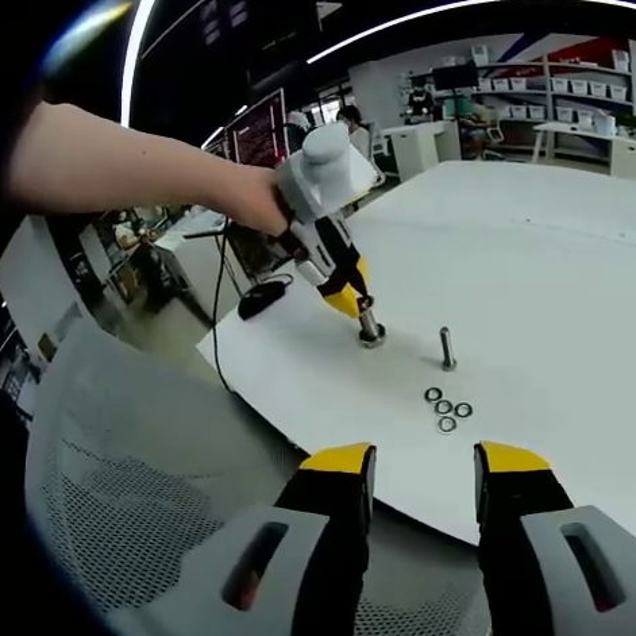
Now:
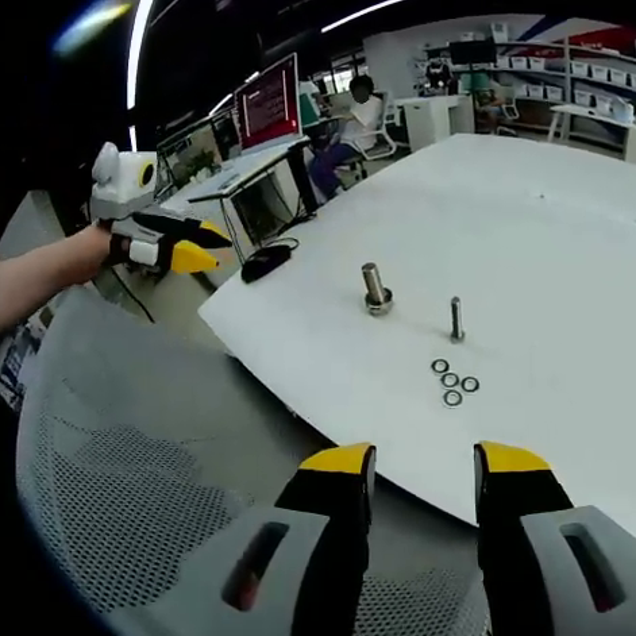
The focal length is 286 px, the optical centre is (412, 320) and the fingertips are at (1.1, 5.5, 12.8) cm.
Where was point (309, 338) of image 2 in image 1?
[306, 372]
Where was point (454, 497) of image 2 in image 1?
[454, 519]
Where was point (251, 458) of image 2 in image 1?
[255, 489]
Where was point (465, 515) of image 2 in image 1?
[465, 534]
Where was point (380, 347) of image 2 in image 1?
[374, 379]
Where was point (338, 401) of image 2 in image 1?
[336, 433]
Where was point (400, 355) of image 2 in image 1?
[394, 386]
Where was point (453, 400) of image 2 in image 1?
[447, 426]
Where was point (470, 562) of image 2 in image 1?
[471, 579]
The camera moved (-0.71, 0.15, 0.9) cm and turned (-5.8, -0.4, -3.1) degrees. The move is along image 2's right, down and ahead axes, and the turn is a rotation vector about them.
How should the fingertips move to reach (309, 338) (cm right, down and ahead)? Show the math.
Match in image 1: (306, 372)
Lens distortion: small
Without the rotation = (306, 372) rotated by (5.8, 0.4, 3.1) degrees = (308, 337)
Disparity in x = 308 − 309 = -1 px, too small to triangulate
Depth by eye ≈ 35.1 cm
Right of the camera ≈ -13.3 cm
Down from the camera ≈ 2.3 cm
From the fingertips = (right, down, depth) − fingertips = (-13.3, 2.3, 35.1) − (1.1, 5.5, 12.8) = (-14.4, -3.2, 22.3) cm
Is that point where the fingertips would close? no
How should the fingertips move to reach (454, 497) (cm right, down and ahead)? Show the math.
Match in image 1: (454, 519)
Lens distortion: too large to triangulate
Depth by eye ≈ 20.3 cm
Right of the camera ≈ 3.4 cm
Down from the camera ≈ 14.7 cm
From the fingertips = (right, down, depth) − fingertips = (3.4, 14.7, 20.3) − (1.1, 5.5, 12.8) = (2.3, 9.2, 7.5) cm
Is that point where the fingertips would close? no
